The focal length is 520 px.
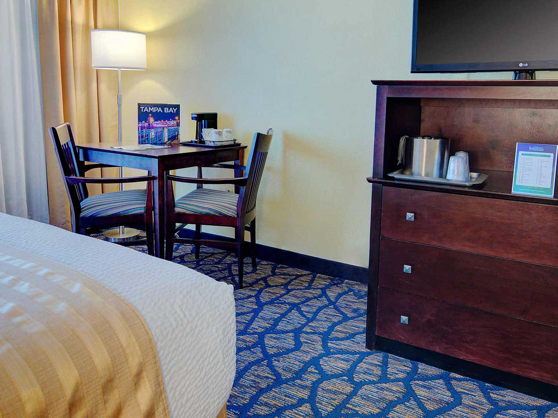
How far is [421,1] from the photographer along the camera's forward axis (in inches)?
94.8

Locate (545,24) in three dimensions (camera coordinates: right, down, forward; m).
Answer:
(1.12, -0.78, 2.14)

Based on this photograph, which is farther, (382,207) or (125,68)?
(125,68)

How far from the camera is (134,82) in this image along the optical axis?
4.34 meters

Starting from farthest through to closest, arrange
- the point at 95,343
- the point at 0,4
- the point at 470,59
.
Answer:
the point at 0,4
the point at 470,59
the point at 95,343

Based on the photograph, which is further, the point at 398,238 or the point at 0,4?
the point at 0,4

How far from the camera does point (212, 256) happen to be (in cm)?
381

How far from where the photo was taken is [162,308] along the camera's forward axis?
122cm

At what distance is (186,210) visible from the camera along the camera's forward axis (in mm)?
3169

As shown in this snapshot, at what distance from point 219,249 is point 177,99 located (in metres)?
1.20

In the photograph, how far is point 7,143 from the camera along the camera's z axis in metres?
3.81

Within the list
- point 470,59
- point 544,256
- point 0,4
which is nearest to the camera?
point 544,256

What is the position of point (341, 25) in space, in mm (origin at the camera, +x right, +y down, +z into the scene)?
(382, -1121, 3176)

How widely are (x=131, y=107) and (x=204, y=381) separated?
3.52 meters

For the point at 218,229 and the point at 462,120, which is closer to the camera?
the point at 462,120

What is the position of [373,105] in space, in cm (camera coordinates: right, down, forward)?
(57, -62, 311)

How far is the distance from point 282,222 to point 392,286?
1435 mm

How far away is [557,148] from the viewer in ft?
6.58

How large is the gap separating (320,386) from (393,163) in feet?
3.50

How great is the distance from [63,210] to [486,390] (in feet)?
10.9

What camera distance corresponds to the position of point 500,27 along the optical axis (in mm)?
2241

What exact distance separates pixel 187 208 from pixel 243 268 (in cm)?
60

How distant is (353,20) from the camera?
312cm
